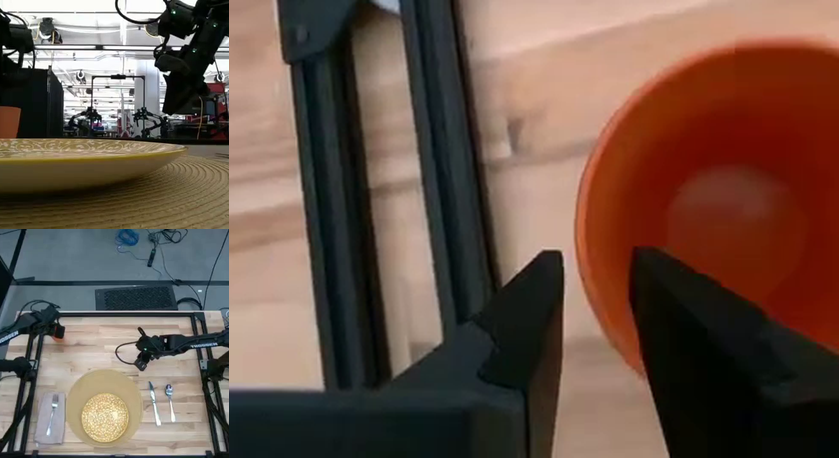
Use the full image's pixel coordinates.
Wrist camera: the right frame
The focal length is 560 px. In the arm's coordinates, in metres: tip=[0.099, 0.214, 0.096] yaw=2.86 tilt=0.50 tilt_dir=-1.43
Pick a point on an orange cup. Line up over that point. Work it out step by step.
Orange cup: at (786, 205)
Spot straight below the gripper: (637, 254)
Error right in the picture ≈ 0.053 m
Error up in the picture ≈ 0.016 m
Picture right, in the arm's axes = (cos(yaw), sin(yaw)) = (cos(2.86), sin(2.86)) = (-0.961, 0.278)
Picture up, in the arm's axes = (-sin(yaw), cos(yaw)) = (-0.278, -0.961)
Move = error right × picture right + error up × picture up = 0.053 × (-0.961, 0.278) + 0.016 × (-0.278, -0.961) = (-0.055, -0.001) m
New position = tip + move = (0.099, 0.214) + (-0.055, -0.001) = (0.044, 0.213) m
Distance to move = √((-0.055)² + (-0.001)²) = 0.055 m
Lined up before moving (within 0.02 m)? 0.055 ≥ 0.02, so no
